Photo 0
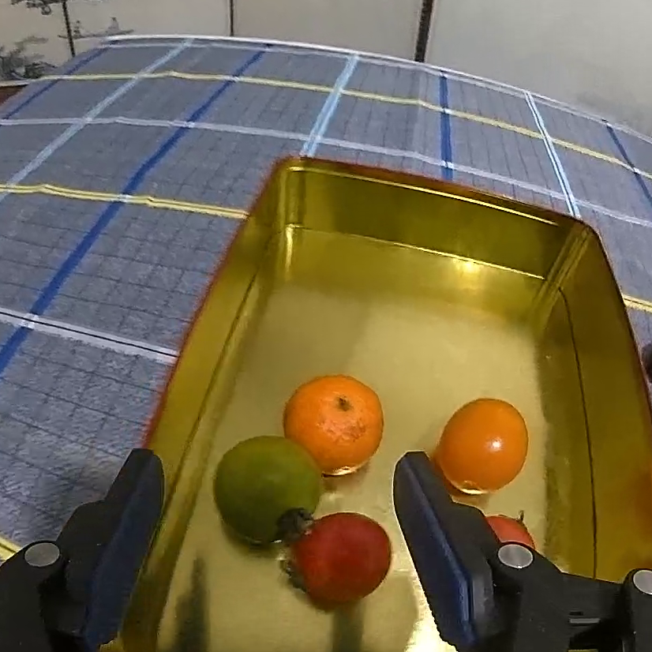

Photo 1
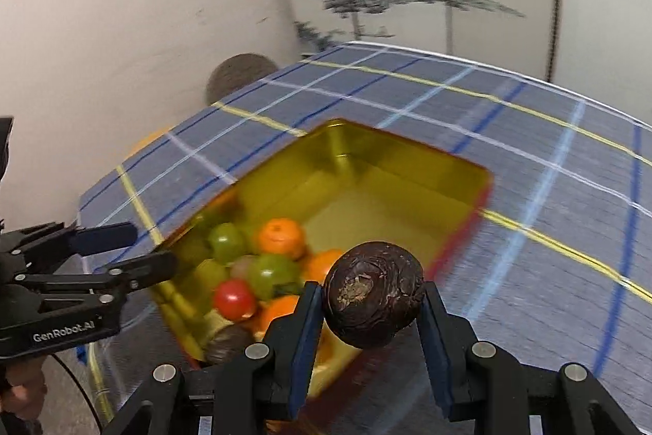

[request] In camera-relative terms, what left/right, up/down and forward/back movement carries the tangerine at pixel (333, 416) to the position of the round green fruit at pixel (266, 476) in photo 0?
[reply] 2.3 cm to the left, 1.6 cm down, 1.8 cm back.
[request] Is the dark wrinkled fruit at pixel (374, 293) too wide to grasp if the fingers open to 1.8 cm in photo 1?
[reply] Yep.
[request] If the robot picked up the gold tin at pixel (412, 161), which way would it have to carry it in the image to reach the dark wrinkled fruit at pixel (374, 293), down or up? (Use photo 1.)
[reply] Down.
